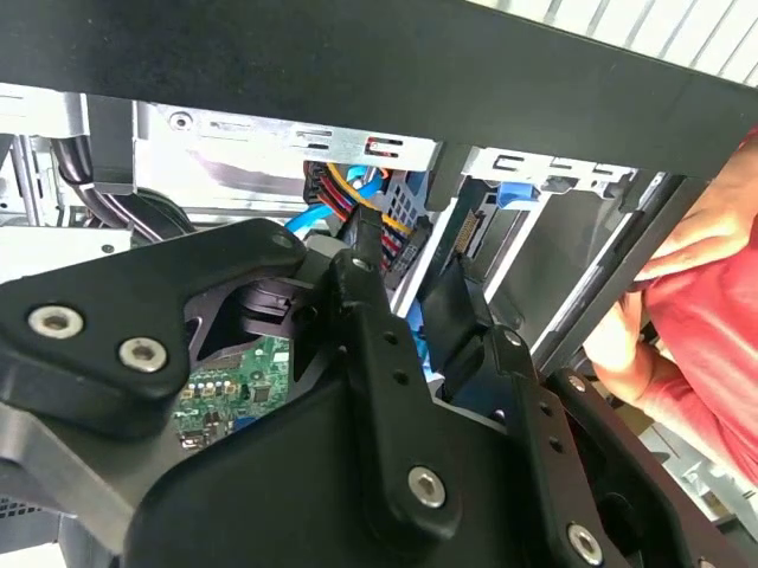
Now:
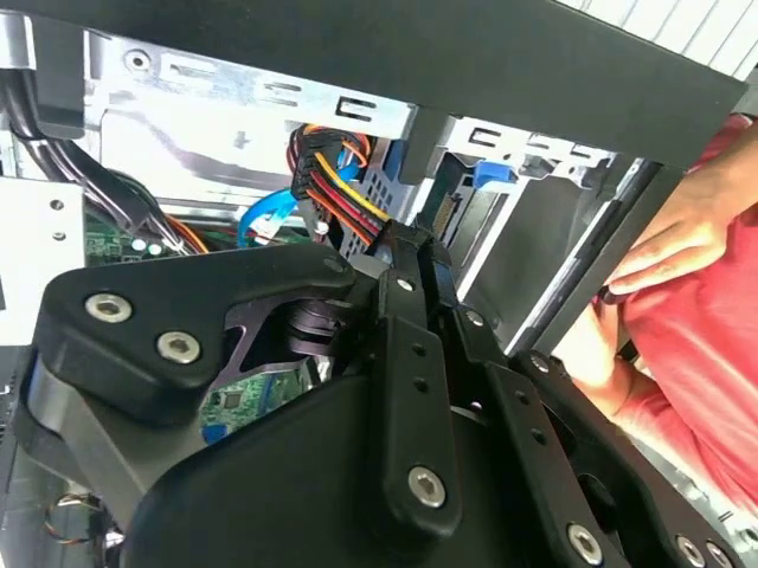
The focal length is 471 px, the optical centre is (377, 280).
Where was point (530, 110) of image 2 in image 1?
[553, 137]
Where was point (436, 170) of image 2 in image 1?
[459, 190]
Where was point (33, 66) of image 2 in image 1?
[87, 133]
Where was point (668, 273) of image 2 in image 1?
[691, 261]
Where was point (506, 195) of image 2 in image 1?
[528, 211]
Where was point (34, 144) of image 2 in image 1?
[83, 188]
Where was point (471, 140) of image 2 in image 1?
[495, 166]
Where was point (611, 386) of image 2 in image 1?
[633, 371]
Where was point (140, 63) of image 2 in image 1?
[183, 123]
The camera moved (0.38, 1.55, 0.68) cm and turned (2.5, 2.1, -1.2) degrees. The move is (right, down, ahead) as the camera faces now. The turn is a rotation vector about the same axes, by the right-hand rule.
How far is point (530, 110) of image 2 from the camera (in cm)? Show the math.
Match in image 1: (553, 137)
Lens distortion: small
With the camera's turn undone = (553, 137) rotated by (-2.5, -2.1, 1.2) degrees = (534, 164)
Parallax in y = 164 - 110 = 54 px
Pixels from centre = 164 - 280 = -116 px
Depth = (focal length * move down - pixels from centre * move ahead) / parallax = (471 * 1.55 - (-116) * 0.68) / 54 = (730.05 - (-78.88)) / 54 = 808.93 / 54 = 15.0 cm
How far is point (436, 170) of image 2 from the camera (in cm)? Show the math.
Match in image 1: (459, 190)
Lens distortion: small
With the camera's turn undone = (459, 190) rotated by (-2.5, -2.1, 1.2) degrees = (442, 213)
Parallax in y = 213 - 170 = 43 px
Pixels from centre = 213 - 280 = -67 px
Depth = (focal length * move down - pixels from centre * move ahead) / parallax = (471 * 1.55 - (-67) * 0.68) / 43 = (730.05 - (-45.56)) / 43 = 775.61 / 43 = 18.0 cm
